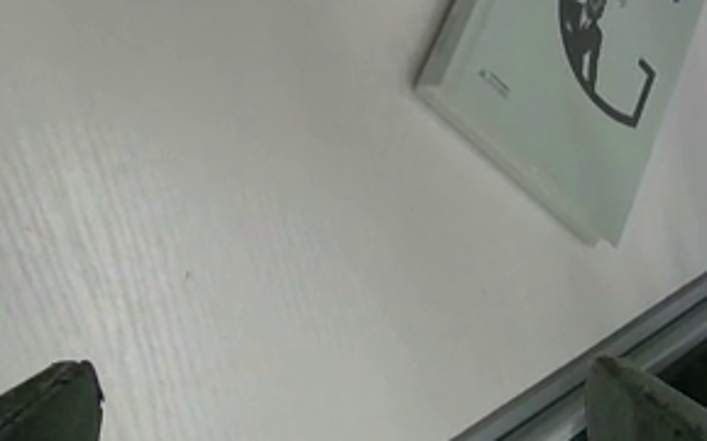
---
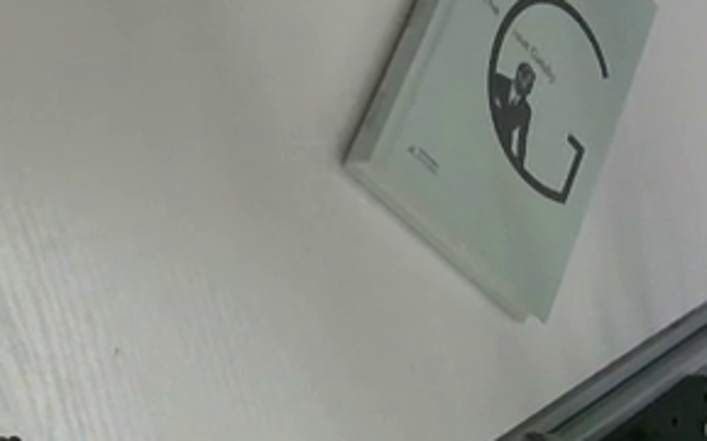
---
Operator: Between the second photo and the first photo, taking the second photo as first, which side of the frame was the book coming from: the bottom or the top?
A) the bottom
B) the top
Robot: A)
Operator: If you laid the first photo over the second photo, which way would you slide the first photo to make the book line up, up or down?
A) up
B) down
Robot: B)
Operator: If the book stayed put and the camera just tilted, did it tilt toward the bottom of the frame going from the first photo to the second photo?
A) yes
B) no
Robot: B)
